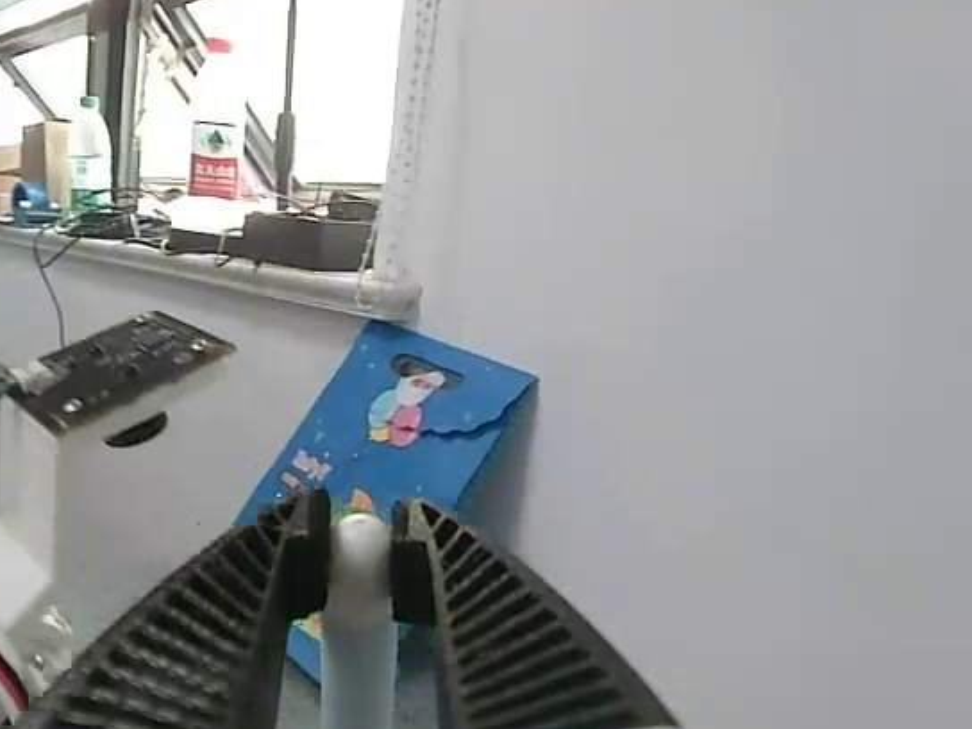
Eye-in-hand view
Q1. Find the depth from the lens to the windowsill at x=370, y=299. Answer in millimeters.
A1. 694 millimeters

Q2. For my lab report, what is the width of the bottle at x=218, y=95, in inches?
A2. 2.6 inches

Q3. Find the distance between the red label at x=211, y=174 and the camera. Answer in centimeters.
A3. 100.0 centimeters

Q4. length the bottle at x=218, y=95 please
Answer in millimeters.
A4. 188 millimeters

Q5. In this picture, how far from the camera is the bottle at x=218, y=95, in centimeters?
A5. 99.2 centimeters

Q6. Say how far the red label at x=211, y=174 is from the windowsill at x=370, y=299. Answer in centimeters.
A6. 41.3 centimeters

